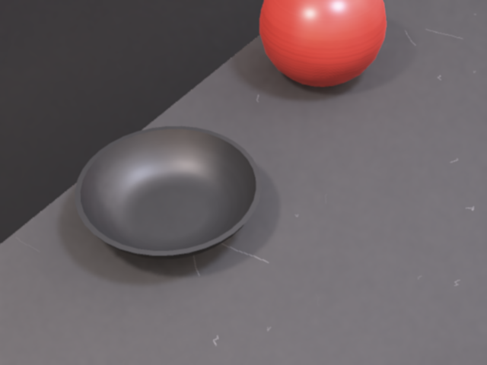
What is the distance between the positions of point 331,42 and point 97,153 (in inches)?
6.26

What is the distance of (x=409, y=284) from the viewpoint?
382mm

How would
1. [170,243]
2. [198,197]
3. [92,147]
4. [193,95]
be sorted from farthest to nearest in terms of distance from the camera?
[92,147]
[193,95]
[198,197]
[170,243]

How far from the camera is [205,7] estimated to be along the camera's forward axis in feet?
2.432

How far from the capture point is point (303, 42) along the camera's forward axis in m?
0.459

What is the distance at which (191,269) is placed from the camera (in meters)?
0.390

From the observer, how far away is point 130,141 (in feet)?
1.415

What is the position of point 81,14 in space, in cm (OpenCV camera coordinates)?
(-13.2, -13.7, 59.5)

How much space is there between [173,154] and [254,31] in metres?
0.439

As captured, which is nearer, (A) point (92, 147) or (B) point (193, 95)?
(B) point (193, 95)

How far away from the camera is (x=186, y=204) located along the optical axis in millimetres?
419

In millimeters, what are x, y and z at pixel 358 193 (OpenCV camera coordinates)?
(68, 6, 431)

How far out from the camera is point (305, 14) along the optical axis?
45.4 centimetres

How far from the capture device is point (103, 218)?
40.3cm

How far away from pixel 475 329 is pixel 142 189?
7.79 inches

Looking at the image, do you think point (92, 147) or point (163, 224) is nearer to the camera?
point (163, 224)

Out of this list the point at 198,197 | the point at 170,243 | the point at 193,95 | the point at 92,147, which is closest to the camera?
the point at 170,243

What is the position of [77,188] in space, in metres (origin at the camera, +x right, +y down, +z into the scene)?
(-0.090, 0.003, 0.400)

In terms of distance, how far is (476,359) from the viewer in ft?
1.145

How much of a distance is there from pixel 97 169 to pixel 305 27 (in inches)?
6.11

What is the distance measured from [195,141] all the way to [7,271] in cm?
12.9

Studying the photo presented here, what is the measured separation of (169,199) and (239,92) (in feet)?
0.378
